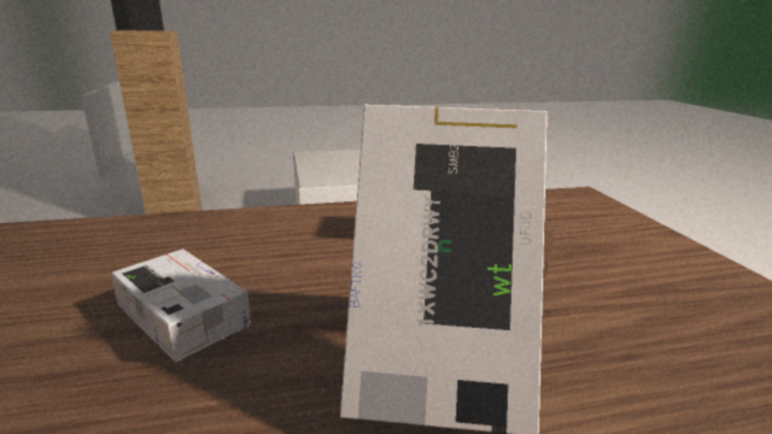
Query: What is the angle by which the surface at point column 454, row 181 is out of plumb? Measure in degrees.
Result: 30
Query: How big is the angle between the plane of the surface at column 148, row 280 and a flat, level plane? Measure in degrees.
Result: 0
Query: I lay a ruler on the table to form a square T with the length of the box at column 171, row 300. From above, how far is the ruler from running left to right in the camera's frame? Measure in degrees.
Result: 48
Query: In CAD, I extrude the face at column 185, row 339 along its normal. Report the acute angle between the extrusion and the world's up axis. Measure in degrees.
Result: 90
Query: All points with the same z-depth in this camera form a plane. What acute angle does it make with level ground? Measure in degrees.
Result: 67
